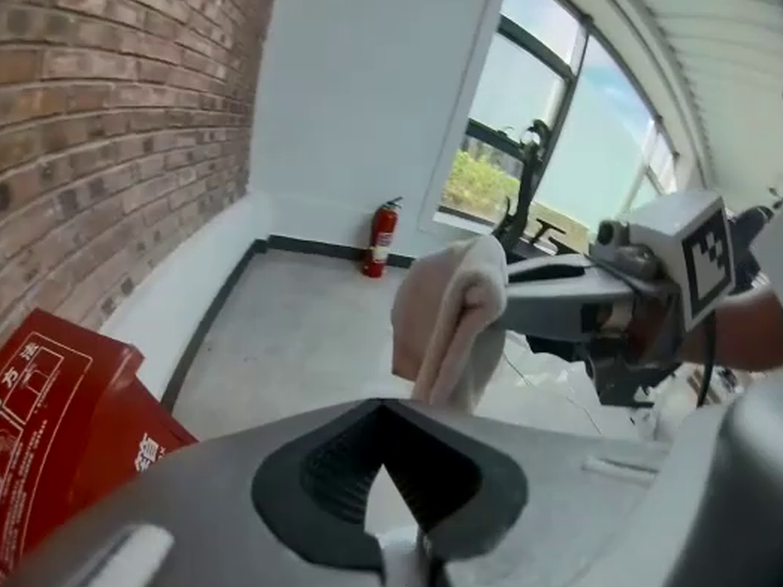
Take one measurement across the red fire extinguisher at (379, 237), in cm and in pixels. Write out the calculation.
True size ≈ 46.6 cm
Edges: (369, 277), (390, 200)
Size in pixels = √((390 - 369)² + (277 - 200)²) = 80 px
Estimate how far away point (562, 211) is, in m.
1.800
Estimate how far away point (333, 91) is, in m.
0.916
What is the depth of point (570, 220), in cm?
187.3
